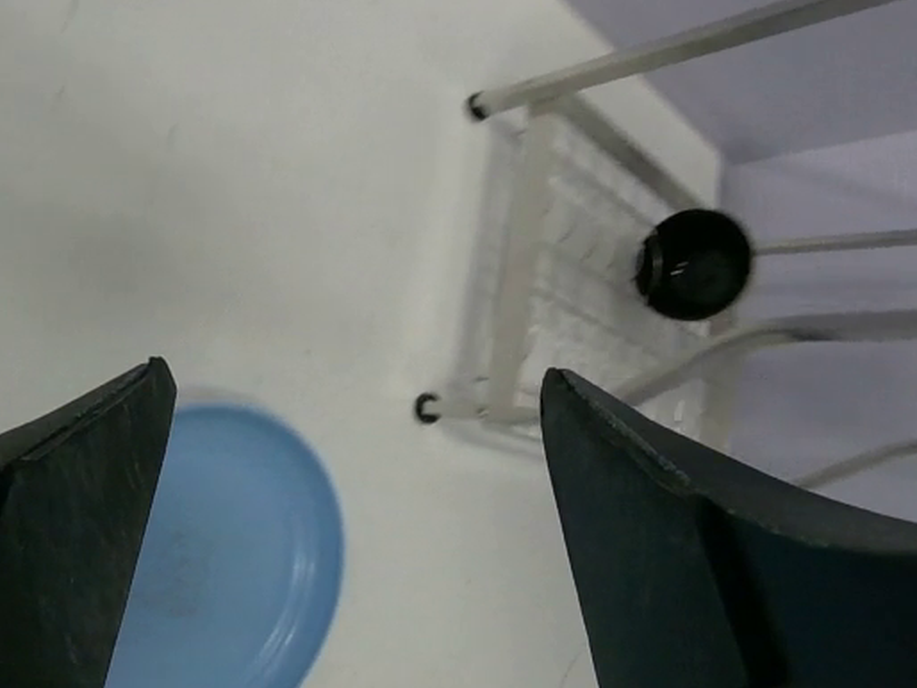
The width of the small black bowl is 10cm.
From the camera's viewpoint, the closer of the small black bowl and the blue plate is the blue plate.
